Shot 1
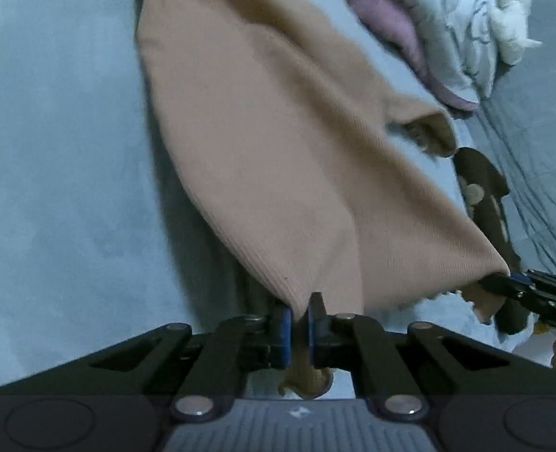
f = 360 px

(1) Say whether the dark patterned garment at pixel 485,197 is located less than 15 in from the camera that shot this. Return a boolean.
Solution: False
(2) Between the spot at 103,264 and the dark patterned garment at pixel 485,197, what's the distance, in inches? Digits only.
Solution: 27.1
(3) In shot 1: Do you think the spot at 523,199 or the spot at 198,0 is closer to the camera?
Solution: spot at 198,0
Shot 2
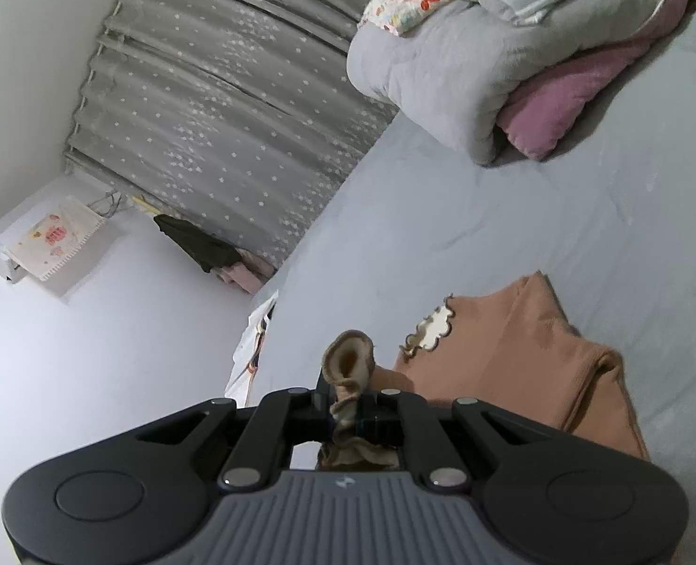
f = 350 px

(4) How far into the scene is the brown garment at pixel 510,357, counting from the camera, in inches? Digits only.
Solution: 11.7
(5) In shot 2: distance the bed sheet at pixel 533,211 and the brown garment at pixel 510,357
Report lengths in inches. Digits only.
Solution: 7.4
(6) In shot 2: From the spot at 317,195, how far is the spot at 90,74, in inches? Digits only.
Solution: 85.3
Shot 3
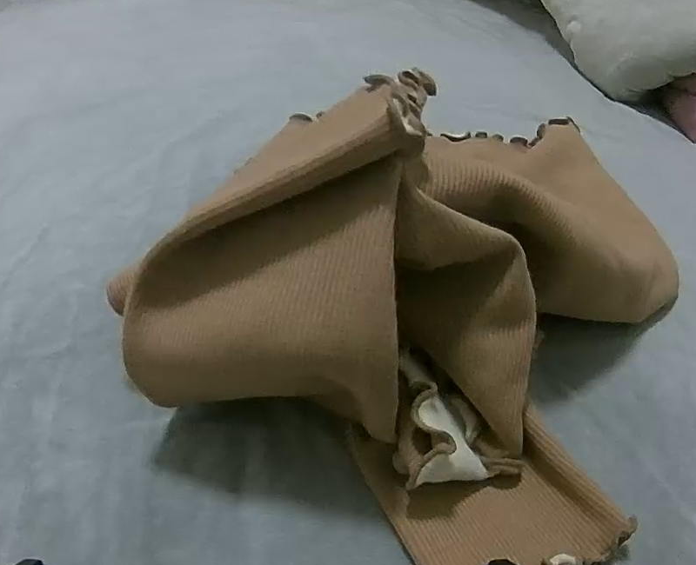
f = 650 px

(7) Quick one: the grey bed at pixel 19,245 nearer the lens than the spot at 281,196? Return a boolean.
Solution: False
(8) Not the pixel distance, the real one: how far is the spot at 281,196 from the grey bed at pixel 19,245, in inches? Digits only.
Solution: 10.1
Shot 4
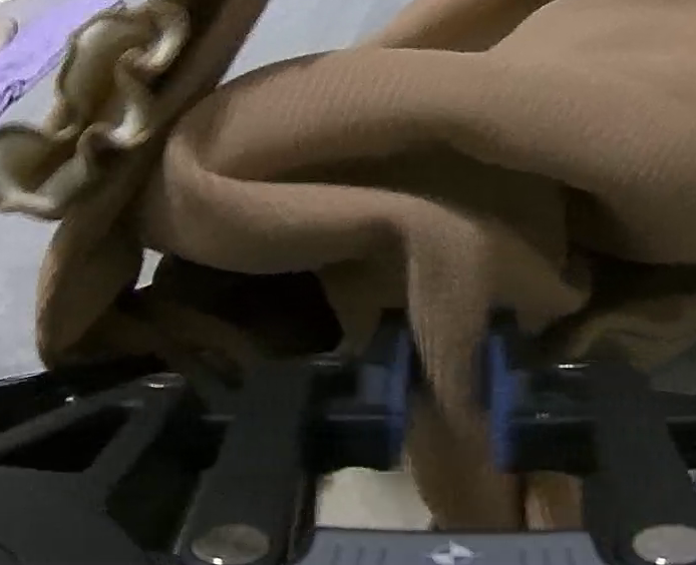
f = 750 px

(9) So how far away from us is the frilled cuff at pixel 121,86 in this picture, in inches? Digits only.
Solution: 5.7
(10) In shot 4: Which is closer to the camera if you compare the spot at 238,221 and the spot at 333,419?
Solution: spot at 333,419
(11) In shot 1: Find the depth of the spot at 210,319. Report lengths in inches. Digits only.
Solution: 8.1
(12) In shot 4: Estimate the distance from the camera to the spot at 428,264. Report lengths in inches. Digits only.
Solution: 4.9
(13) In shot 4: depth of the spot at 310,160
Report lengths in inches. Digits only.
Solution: 5.1
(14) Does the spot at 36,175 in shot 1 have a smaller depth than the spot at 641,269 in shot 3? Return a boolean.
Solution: True
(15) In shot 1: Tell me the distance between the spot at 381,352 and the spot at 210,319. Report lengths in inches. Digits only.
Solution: 5.6
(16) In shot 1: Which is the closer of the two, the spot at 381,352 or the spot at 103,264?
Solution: spot at 381,352
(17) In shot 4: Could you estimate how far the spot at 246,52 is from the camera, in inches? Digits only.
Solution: 16.8
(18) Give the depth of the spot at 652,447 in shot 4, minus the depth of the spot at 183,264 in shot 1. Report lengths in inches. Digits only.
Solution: -5.2
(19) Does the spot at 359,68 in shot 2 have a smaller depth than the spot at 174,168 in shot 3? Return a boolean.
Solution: False
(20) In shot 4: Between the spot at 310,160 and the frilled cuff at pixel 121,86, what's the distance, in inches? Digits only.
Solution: 1.8
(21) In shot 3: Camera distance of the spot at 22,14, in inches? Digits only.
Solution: 41.3
